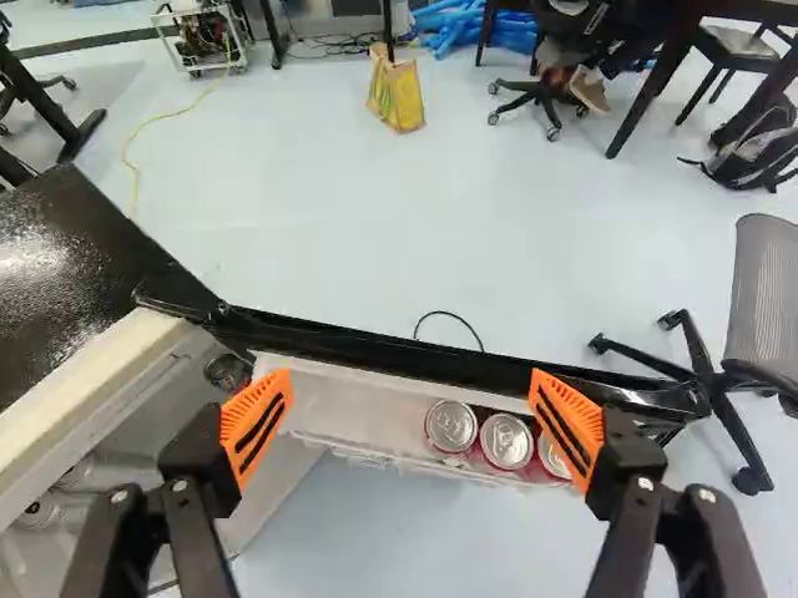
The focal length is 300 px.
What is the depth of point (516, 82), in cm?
200.8
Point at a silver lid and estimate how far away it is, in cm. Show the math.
Position in the image: (505, 436)
Edges: (480, 441), (533, 441)
Span in pixels = 533 - 480 = 53 px
Actual span ≈ 5.3 cm
Depth = focal length · actual span / span in pixels = 300 · 5.3 / 53 = 30.0 cm
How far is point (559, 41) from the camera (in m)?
1.619
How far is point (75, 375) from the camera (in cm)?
26.0
